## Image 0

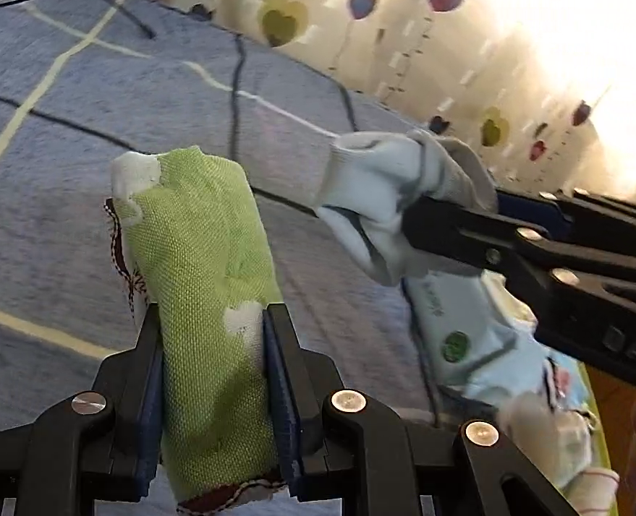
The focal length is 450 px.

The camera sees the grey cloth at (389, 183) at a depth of 15 centimetres.
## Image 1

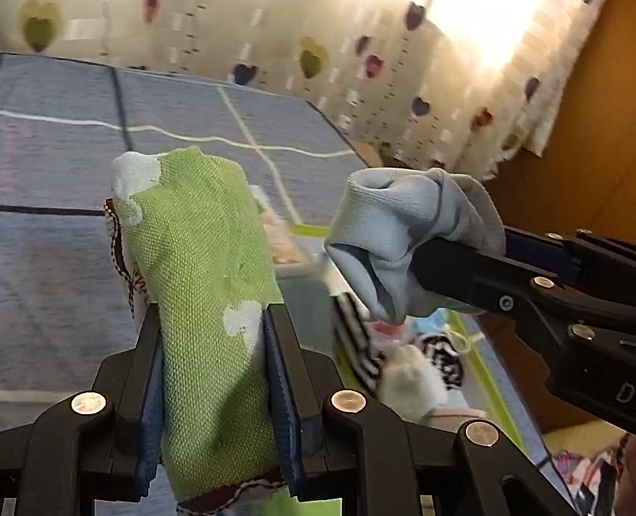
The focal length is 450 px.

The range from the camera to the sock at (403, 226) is 14 centimetres.
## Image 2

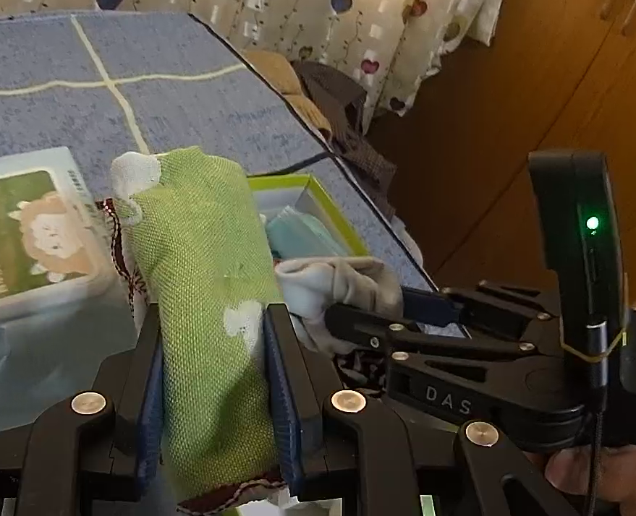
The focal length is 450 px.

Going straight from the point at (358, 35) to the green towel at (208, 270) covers 88 centimetres.
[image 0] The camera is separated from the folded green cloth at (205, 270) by 11 centimetres.
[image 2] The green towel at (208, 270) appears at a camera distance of 11 centimetres.
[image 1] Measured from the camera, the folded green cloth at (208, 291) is 11 centimetres away.
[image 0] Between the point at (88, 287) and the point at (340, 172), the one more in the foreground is the point at (340, 172).
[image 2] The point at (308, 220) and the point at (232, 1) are 49 centimetres apart.
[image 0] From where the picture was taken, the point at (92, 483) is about 6 centimetres away.
